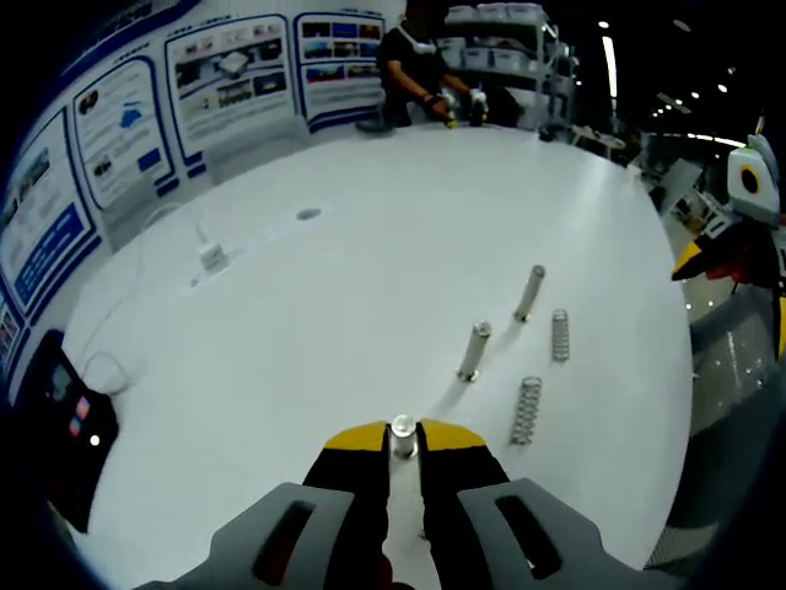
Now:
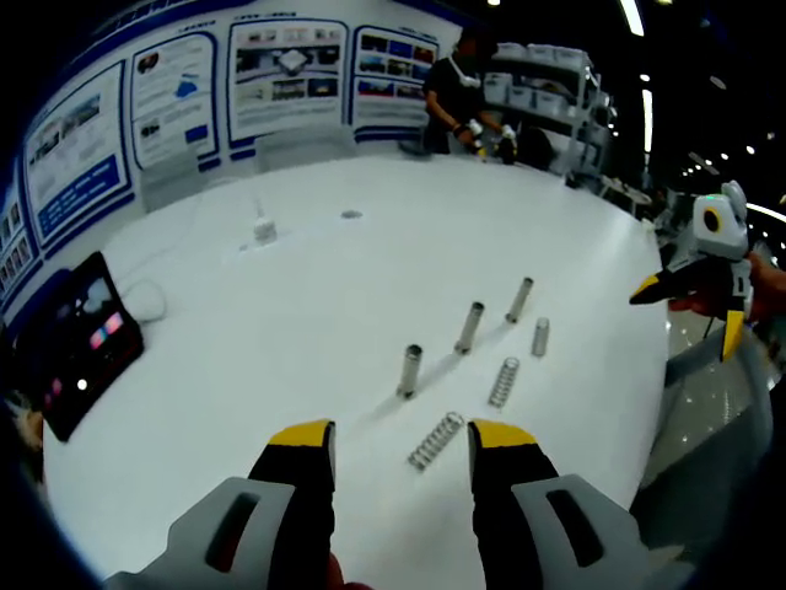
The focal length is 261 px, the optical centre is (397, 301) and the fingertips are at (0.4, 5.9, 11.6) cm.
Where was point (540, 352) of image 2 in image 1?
[563, 354]
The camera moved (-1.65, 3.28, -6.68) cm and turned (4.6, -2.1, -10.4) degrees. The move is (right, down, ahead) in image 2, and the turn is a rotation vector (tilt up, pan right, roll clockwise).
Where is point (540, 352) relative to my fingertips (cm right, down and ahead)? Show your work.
In image 1: (563, 354)
Lens distortion: too large to triangulate
Depth by eye ≈ 24.4 cm
Right of the camera ≈ 15.3 cm
Down from the camera ≈ 5.4 cm
Offset = (right, down, depth) - fingertips = (15.3, 5.4, 24.4) - (0.4, 5.9, 11.6) = (14.9, -0.5, 12.8) cm
Would closing now pinch that exact spot? no
